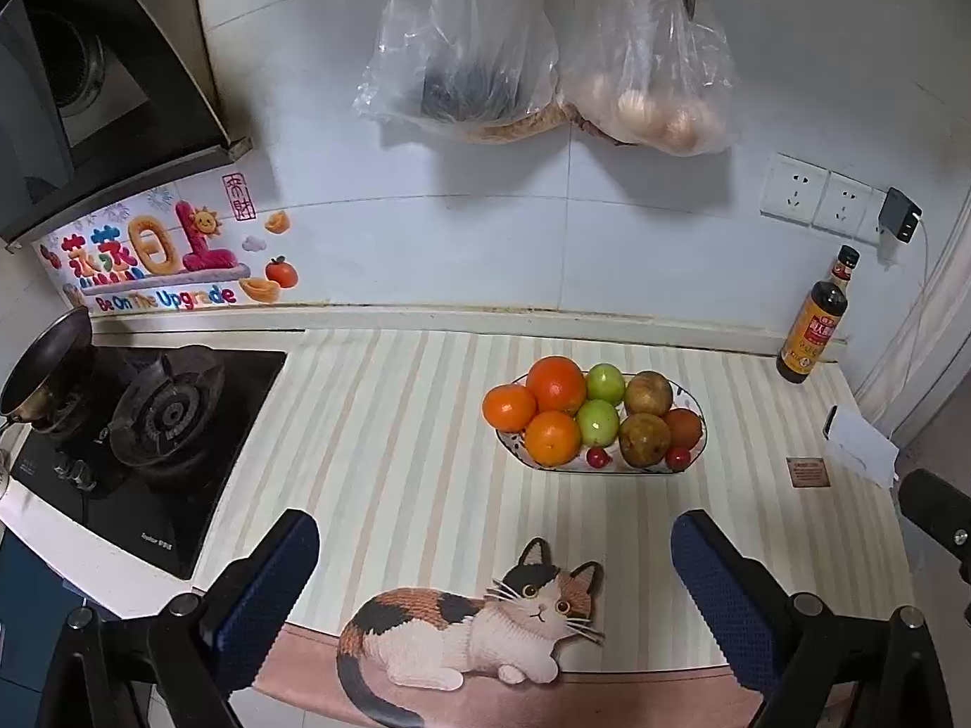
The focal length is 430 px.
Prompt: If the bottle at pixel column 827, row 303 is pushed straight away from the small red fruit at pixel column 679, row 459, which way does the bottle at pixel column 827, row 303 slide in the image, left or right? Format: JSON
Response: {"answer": "right"}

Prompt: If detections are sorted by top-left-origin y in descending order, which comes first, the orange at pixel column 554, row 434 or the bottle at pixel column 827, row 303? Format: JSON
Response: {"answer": "the orange"}

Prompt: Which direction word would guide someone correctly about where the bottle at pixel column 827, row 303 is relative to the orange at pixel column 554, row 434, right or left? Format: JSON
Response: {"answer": "right"}

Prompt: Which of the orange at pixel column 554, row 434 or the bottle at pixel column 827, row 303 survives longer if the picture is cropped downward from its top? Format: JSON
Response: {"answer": "the orange"}

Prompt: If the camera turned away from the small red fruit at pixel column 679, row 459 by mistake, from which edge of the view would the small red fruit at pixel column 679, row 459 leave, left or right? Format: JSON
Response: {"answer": "right"}

